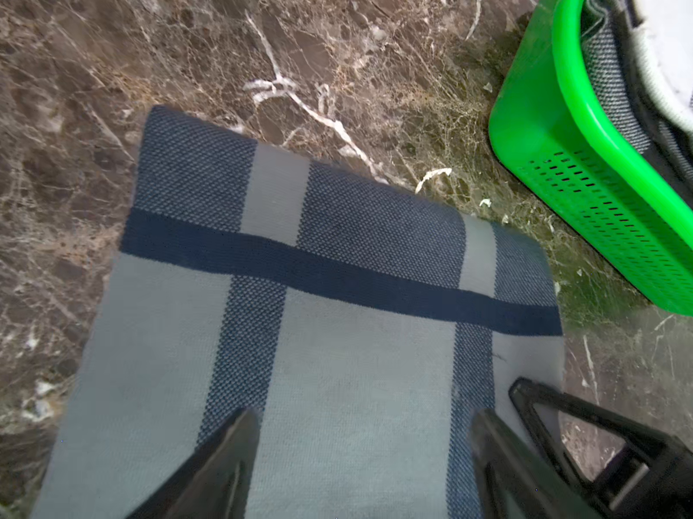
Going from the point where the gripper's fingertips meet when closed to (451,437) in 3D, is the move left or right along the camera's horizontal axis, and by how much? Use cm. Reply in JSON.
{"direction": "right", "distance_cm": 6.6}

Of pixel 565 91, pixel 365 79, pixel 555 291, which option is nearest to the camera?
pixel 565 91

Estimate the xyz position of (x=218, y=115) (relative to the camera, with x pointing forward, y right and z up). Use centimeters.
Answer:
(18.5, -7.8, 8.4)

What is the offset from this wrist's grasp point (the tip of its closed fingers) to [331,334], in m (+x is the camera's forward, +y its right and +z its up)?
(0.090, -0.015, 0.006)

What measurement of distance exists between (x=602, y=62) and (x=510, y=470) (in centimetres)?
19.2

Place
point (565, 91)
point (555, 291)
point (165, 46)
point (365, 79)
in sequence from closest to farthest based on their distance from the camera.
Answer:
point (565, 91)
point (165, 46)
point (365, 79)
point (555, 291)

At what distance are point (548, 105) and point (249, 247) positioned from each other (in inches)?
8.20

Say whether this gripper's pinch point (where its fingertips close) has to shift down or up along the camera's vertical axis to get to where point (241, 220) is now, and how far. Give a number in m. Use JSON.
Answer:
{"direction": "up", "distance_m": 0.073}

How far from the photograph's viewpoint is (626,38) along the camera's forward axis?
0.140 m

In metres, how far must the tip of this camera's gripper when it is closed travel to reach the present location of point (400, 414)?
0.108

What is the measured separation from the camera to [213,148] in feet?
0.589

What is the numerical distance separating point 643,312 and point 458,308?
0.846 feet

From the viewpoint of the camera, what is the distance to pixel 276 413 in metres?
0.172

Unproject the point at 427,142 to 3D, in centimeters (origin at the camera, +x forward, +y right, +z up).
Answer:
(23.1, 6.6, 8.8)

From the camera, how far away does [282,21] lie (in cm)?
20.4

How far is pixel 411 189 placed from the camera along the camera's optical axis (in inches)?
8.76

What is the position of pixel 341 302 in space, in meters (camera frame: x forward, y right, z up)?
(0.192, -0.003, -0.026)

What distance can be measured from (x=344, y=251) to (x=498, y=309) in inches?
5.07

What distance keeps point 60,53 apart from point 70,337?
141mm

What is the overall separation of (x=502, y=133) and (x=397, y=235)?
12.0 cm

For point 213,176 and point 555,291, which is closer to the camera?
point 213,176

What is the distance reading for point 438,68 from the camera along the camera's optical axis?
0.242m

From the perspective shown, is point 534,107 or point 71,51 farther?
point 534,107

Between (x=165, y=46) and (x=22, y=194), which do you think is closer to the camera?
(x=22, y=194)

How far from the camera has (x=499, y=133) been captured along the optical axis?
230 mm

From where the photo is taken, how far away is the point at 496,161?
252mm

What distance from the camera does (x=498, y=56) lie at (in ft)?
0.871
